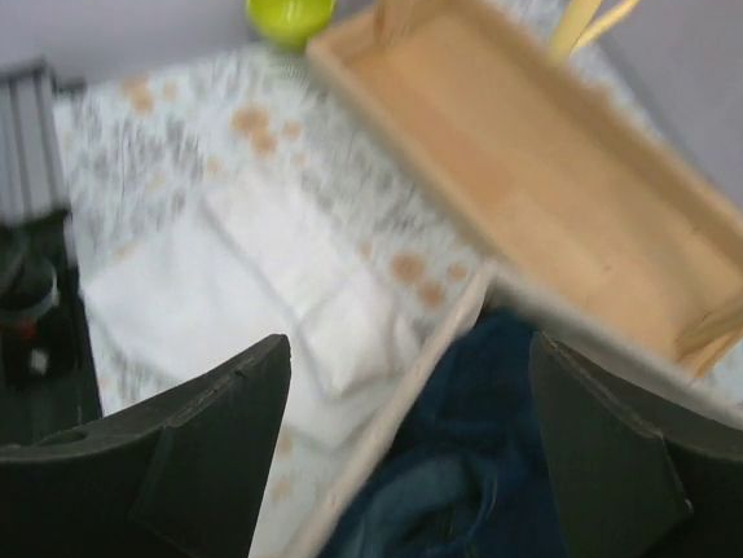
Question: How much further along its pointing direction must the tool tip go to reach the level of the dark denim garment at (x=456, y=508) in inches?
Answer: about 1.1 in

Question: Would lining up on the dark denim garment at (x=456, y=508) mean heading right? True or false?
Answer: true

